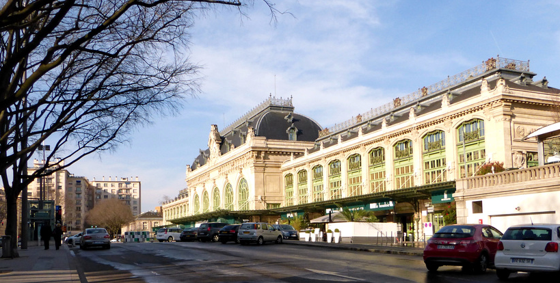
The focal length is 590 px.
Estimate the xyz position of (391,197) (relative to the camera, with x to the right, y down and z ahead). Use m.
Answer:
(10.10, 5.11, 53.59)

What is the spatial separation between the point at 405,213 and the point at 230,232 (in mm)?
19184

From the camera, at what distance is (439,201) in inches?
1873

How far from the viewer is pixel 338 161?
228 ft

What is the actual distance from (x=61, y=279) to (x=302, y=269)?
6.93m

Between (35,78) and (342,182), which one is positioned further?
(342,182)

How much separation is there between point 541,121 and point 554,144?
56.7ft

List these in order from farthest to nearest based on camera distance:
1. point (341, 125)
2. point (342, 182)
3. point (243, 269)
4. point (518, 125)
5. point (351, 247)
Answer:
point (341, 125) > point (342, 182) > point (518, 125) > point (351, 247) > point (243, 269)

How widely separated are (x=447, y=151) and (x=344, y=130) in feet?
97.5

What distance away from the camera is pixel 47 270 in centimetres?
1945

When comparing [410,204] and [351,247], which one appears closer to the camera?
[351,247]

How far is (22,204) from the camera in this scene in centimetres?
3424

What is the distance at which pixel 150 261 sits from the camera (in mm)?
23715

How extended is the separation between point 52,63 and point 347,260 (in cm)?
1519

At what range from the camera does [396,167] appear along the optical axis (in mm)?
57331

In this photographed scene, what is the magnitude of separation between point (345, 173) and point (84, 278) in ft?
168

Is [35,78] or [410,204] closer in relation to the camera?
[35,78]

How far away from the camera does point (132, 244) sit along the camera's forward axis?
4927 cm

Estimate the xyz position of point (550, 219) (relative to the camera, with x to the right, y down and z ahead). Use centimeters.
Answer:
(1122, 323, 2444)

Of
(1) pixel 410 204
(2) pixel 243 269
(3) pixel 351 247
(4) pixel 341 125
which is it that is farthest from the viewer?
(4) pixel 341 125

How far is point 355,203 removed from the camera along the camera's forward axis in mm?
61077

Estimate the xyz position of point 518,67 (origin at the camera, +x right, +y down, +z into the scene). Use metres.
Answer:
(21.43, -6.66, 52.65)

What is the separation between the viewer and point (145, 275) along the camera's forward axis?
1739 centimetres
